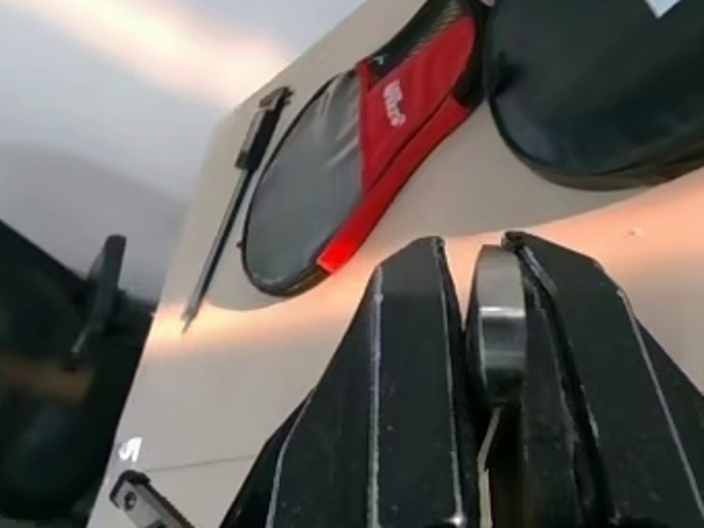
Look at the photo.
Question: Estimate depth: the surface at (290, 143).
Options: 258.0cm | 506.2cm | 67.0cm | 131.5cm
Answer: 67.0cm

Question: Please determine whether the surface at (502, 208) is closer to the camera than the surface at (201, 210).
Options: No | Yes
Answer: Yes

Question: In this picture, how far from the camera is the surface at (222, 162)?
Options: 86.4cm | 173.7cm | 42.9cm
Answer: 86.4cm

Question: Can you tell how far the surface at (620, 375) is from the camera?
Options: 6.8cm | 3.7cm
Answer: 6.8cm

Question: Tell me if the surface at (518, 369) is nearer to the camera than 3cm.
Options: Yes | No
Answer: No

